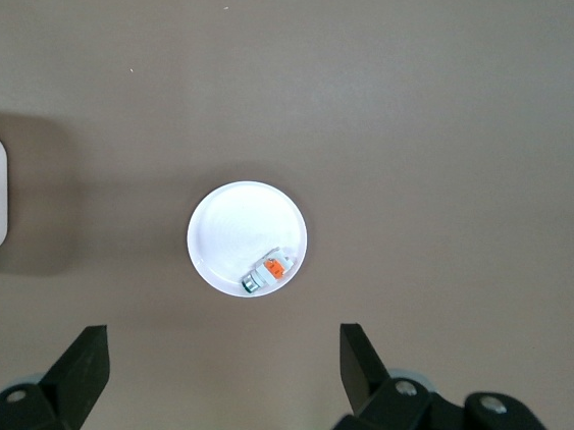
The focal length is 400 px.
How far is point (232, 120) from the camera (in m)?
0.60
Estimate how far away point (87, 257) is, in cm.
63.5
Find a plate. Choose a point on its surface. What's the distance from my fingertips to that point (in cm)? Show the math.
Where the fingertips would meet: at (223, 330), depth ~ 16.4 cm
Plate: at (244, 220), depth ~ 61.9 cm
Forward = object depth - fingertip depth = 61.9 - 16.4 = 45.5 cm
Right of the fingertips ~ 0.2 cm
Down from the fingertips ~ -0.7 cm
Straight-line distance = sqrt(forward**2 + right**2 + down**2) = sqrt(45.5**2 + 0.2**2 + (-0.7)**2) = 45.5 cm
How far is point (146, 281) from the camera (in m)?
0.64
